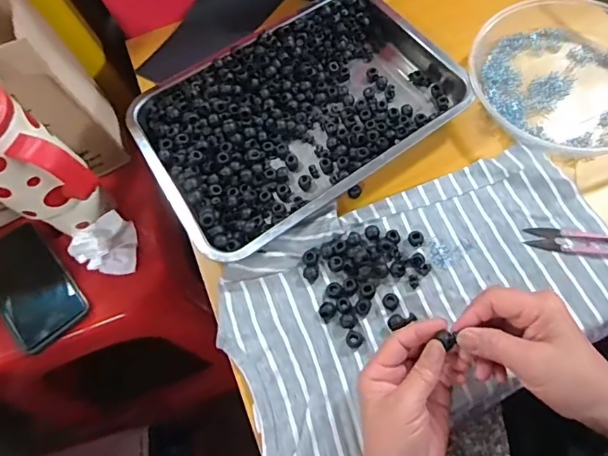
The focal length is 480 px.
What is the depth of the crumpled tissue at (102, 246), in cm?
58.3
